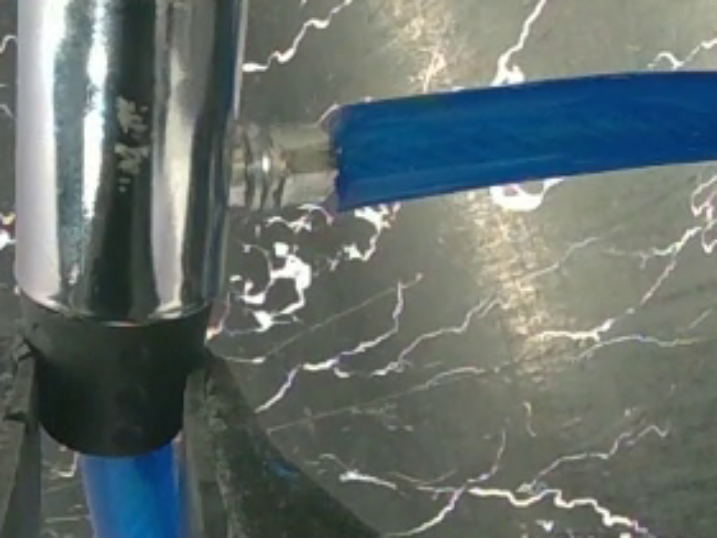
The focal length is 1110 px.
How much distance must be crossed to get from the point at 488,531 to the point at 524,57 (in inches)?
7.28

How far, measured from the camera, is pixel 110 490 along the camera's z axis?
13.1 cm

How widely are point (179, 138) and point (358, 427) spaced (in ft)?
1.257

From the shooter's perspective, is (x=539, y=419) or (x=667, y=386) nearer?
(x=667, y=386)

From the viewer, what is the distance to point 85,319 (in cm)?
12.0

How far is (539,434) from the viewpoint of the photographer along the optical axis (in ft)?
1.447

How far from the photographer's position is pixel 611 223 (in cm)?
41.8

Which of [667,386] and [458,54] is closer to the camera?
[667,386]

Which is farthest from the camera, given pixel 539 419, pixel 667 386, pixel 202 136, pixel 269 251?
pixel 269 251

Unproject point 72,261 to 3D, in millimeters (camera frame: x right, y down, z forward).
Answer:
(-31, -1, 117)

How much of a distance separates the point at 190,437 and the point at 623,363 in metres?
0.333

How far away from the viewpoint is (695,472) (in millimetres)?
411

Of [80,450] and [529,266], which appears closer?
[80,450]

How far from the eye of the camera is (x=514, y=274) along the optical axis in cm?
43.9

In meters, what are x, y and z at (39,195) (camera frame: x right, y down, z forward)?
(-0.034, -0.008, 0.116)

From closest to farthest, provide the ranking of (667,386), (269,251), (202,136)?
(202,136)
(667,386)
(269,251)

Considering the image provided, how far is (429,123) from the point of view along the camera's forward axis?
13.9 cm

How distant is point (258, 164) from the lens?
0.444 ft

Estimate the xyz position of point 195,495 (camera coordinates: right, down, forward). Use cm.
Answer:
(-1.4, 1.9, 9.2)

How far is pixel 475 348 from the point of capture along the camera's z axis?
45.2cm

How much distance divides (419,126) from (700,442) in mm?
301

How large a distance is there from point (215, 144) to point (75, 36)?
0.061 ft

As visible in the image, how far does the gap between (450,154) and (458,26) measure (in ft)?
1.028
